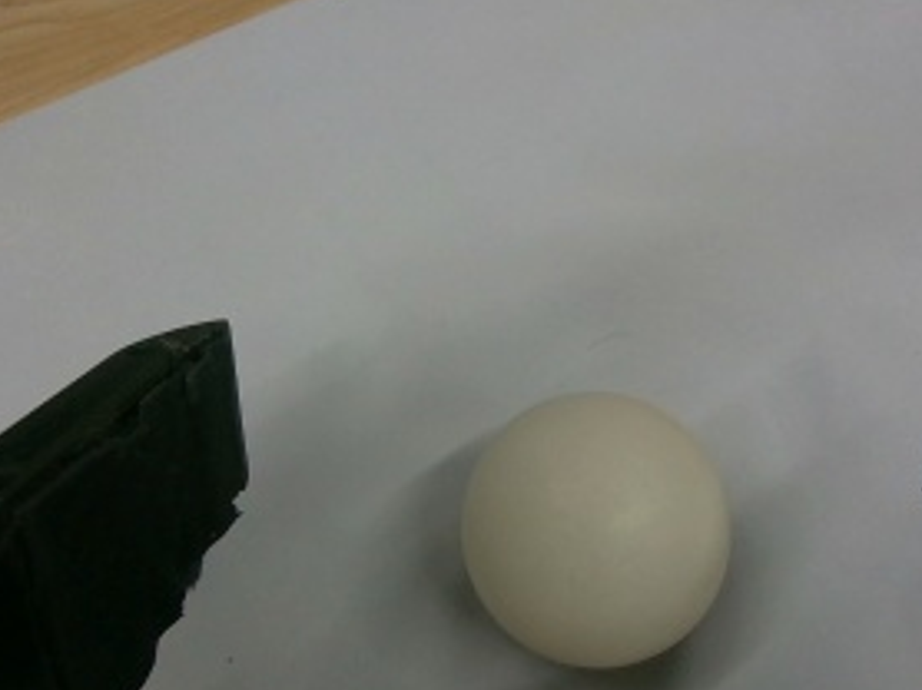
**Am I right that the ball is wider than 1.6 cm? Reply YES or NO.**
YES.

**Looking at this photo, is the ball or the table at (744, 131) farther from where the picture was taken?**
table

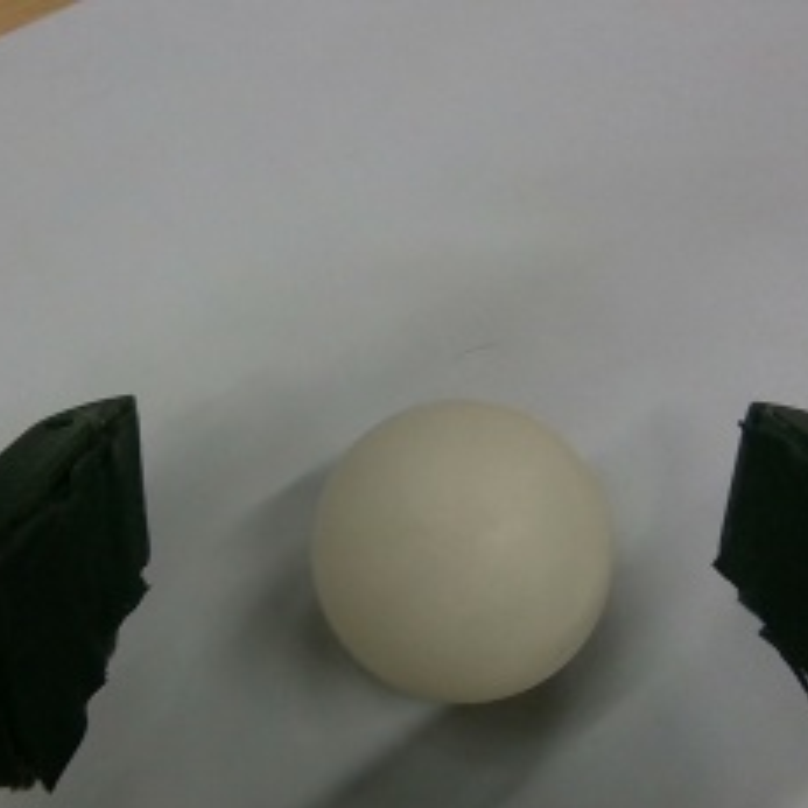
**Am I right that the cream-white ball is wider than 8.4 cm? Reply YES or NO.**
NO.

